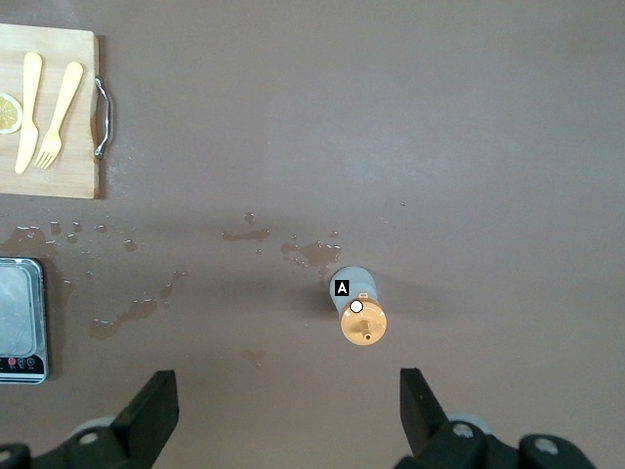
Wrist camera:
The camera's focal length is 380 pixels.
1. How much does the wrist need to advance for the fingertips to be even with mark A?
0.269 m
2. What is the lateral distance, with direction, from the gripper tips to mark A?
0.062 m right
